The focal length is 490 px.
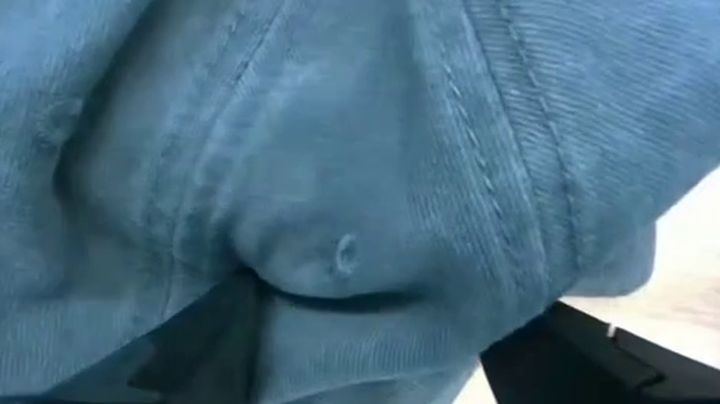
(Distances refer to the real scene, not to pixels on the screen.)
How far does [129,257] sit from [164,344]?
3.9 cm

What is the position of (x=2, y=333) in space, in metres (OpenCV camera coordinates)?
(-0.079, 0.029, 0.103)

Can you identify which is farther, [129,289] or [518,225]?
[129,289]

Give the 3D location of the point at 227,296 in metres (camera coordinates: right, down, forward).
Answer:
(-0.024, 0.017, 0.087)

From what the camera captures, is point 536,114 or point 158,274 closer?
point 536,114

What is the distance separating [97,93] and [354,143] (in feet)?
0.169

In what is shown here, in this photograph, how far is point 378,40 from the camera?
0.085m

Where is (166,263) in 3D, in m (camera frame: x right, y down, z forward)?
(-0.040, 0.013, 0.099)

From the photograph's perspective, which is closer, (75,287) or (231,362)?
(231,362)

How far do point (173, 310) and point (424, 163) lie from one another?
6.0 cm

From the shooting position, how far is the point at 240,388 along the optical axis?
0.287 ft

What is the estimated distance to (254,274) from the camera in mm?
100

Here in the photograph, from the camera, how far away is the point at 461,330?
88 millimetres

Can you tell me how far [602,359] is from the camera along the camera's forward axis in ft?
0.223

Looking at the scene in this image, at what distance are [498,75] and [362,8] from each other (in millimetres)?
26

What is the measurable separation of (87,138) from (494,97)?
77mm

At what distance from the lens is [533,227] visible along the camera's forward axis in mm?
81

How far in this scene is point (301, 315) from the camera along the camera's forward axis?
0.306ft

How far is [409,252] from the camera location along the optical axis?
8.6 centimetres

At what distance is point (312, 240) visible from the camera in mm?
89

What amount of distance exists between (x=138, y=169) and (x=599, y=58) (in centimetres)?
8.3
